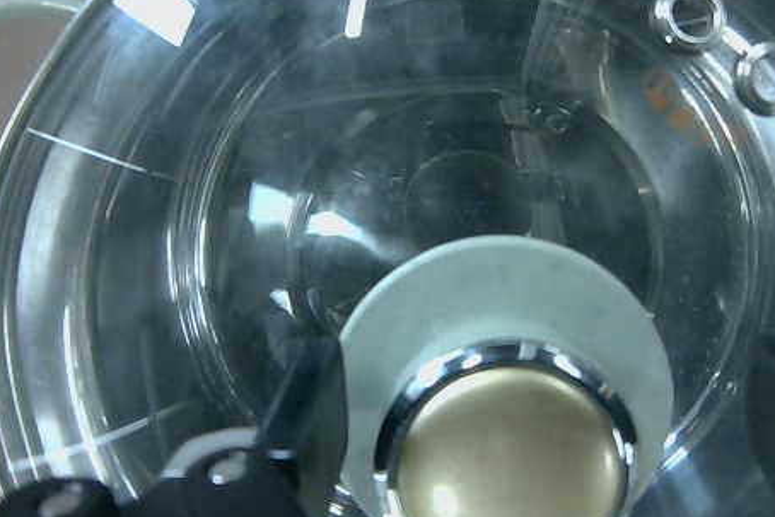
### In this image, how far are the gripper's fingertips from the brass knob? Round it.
0.03 meters

